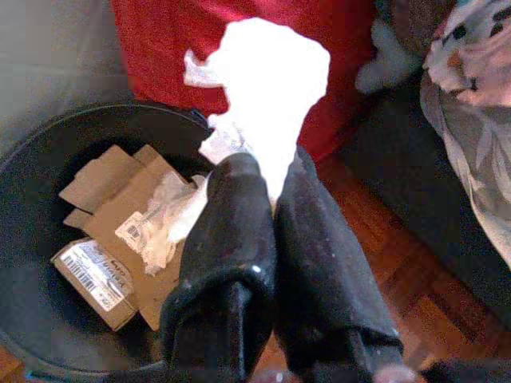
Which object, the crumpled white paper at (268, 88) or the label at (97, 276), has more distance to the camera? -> It would be the label.
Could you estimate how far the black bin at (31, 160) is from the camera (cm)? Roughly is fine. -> Somewhere near 35 centimetres.
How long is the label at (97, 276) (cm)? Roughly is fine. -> It's about 9 centimetres long.
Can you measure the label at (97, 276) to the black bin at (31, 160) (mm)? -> Approximately 161 millimetres.
